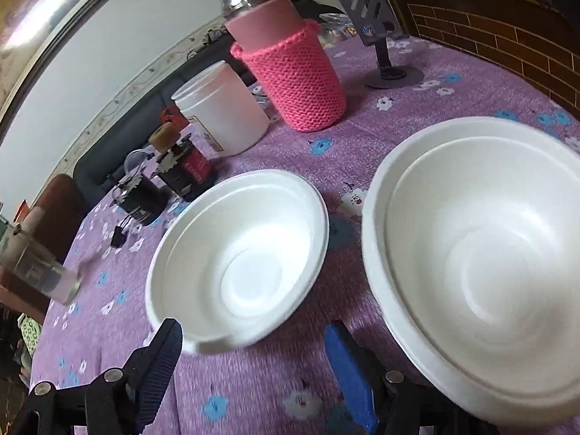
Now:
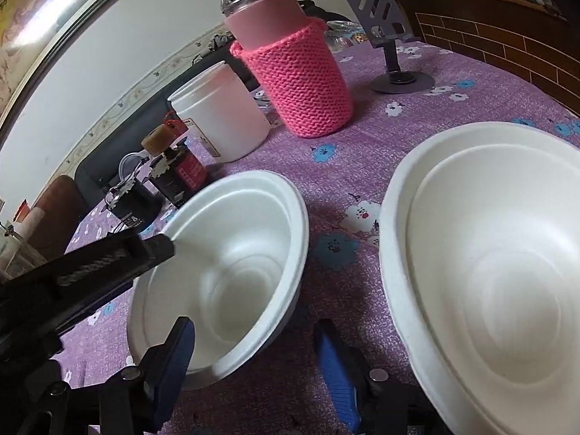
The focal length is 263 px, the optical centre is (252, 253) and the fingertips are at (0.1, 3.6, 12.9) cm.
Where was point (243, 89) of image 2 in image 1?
[242, 86]
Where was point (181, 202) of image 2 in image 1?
[187, 196]
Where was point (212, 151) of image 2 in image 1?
[215, 146]
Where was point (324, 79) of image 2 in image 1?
[319, 78]
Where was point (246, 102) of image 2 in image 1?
[247, 99]
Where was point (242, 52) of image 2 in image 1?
[242, 54]
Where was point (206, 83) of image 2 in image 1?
[208, 82]
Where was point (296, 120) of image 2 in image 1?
[294, 116]
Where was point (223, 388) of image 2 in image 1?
[237, 359]
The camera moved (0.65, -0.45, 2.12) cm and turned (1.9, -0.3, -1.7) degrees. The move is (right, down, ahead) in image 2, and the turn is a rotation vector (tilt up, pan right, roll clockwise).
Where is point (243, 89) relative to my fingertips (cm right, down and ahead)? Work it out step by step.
Same point in image 1: (242, 86)
Lens distortion: too large to triangulate
Estimated depth ≈ 25.4 cm
Right of the camera ≈ -1.0 cm
Down from the camera ≈ -18.5 cm
Offset = (right, down, depth) − fingertips = (-1.0, -18.5, 25.4) − (0.1, 3.6, 12.9) = (-1.1, -22.1, 12.5) cm
Would closing now pinch that exact spot? no
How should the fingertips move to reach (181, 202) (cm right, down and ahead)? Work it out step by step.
Same point in image 1: (187, 196)
Lens distortion: small
With the camera's turn undone = (187, 196) rotated by (-1.9, 0.3, 1.7) degrees = (190, 203)
Shift in x = 190 − 181 = 9 px, too small to triangulate
Estimated depth ≈ 28.2 cm
Right of the camera ≈ -7.9 cm
Down from the camera ≈ -5.6 cm
Offset = (right, down, depth) − fingertips = (-7.9, -5.6, 28.2) − (0.1, 3.6, 12.9) = (-8.0, -9.2, 15.3) cm
Would closing now pinch that exact spot? no
